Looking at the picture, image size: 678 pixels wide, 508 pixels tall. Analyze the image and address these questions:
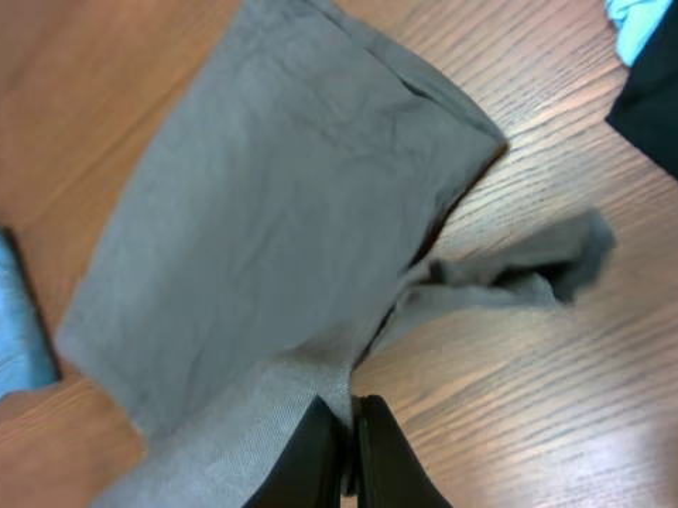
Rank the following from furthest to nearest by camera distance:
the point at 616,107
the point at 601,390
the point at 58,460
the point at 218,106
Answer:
the point at 58,460
the point at 218,106
the point at 601,390
the point at 616,107

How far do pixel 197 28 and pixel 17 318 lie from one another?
1.391 feet

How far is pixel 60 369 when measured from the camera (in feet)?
1.99

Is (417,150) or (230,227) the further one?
(230,227)

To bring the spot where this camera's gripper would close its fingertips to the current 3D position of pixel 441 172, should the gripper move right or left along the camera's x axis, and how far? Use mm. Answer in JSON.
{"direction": "right", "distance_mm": 80}

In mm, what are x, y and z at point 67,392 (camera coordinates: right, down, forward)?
(-358, 183, 607)

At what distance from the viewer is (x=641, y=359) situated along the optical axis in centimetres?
32.0

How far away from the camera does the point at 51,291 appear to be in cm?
59.2

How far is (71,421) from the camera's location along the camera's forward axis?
0.61m

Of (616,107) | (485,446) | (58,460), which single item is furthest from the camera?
(58,460)

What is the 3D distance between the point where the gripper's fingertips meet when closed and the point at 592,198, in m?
0.30

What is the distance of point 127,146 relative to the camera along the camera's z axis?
1.652 ft

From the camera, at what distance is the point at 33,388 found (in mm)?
581

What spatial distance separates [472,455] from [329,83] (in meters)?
0.34

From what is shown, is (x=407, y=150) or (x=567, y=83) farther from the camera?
(x=407, y=150)

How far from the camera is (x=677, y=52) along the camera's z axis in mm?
275

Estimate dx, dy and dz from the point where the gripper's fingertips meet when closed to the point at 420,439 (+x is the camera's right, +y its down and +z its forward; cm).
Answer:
(7.0, 12.9, 30.7)

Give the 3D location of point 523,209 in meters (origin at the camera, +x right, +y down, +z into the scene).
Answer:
(0.139, -0.034, 0.341)

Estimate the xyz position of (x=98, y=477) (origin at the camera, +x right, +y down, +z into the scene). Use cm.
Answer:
(-31.5, 29.3, 60.3)

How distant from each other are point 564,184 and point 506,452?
0.22 metres

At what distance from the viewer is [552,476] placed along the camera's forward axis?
1.172 ft

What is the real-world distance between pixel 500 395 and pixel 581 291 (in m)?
0.10

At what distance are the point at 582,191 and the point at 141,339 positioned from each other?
475 millimetres

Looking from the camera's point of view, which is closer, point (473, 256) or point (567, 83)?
point (567, 83)

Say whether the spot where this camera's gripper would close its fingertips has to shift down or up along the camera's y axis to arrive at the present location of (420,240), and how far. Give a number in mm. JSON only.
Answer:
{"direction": "up", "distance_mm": 46}

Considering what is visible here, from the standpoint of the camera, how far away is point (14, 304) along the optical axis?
58.3 centimetres

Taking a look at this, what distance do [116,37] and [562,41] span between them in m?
0.44
